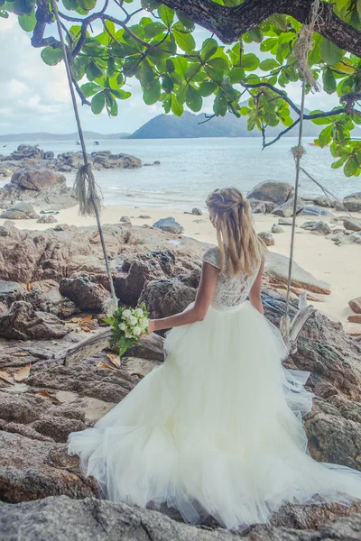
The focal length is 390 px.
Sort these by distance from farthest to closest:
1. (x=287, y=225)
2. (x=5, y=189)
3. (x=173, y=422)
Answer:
(x=5, y=189), (x=287, y=225), (x=173, y=422)

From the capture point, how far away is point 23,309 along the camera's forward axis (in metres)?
3.09

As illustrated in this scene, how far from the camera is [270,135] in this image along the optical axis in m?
70.8

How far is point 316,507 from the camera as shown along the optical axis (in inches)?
51.9

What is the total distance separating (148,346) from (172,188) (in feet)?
57.1

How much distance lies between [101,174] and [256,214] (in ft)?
59.3

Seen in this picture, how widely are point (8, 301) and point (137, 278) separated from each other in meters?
1.20

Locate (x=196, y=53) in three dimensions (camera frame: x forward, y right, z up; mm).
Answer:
(2104, 84, 1160)

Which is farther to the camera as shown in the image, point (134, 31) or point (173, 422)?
point (134, 31)

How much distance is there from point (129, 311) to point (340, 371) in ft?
4.85

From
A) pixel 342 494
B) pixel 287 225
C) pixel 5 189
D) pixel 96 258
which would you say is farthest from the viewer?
pixel 5 189

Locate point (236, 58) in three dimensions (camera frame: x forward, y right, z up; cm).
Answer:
(224, 32, 121)

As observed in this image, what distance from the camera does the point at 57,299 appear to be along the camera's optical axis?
382 cm

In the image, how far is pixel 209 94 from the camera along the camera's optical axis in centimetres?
218

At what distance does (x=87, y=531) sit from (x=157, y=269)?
10.0ft

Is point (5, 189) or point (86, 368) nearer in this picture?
point (86, 368)

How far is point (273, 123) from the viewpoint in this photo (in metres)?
2.70

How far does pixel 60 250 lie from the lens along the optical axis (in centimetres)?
462

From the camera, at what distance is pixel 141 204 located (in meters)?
14.6

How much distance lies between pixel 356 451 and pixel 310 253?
254 inches

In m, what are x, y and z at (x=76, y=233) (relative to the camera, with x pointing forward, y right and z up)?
(5.39, -1.43, 0.51)

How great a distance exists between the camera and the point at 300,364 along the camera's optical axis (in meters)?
2.52

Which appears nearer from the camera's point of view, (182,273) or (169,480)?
(169,480)
